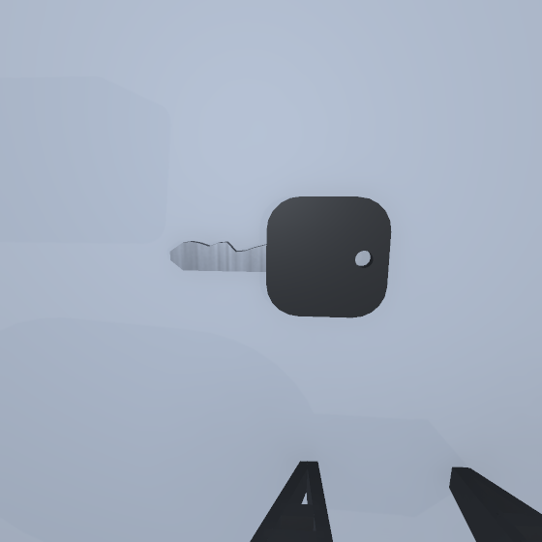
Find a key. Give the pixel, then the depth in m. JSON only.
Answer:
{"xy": [311, 256], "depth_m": 0.079}

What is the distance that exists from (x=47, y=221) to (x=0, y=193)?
0.043 ft

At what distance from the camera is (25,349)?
9.2 cm

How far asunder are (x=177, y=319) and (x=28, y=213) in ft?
0.147

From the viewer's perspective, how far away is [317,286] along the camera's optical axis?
80 mm

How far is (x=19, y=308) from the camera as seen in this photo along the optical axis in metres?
0.089

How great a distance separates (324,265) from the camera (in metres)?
0.079

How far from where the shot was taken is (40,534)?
0.339 ft

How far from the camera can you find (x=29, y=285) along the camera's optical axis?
0.088 metres

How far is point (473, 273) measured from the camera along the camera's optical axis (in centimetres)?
8.0

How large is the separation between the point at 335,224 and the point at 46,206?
0.229 ft

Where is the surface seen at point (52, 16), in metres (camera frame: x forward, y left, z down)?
(0.075, 0.048, -0.056)

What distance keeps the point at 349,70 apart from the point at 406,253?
42 mm

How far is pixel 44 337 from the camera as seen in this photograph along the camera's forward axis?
0.297ft

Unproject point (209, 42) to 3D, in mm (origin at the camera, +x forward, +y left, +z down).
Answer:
(74, 13, -50)
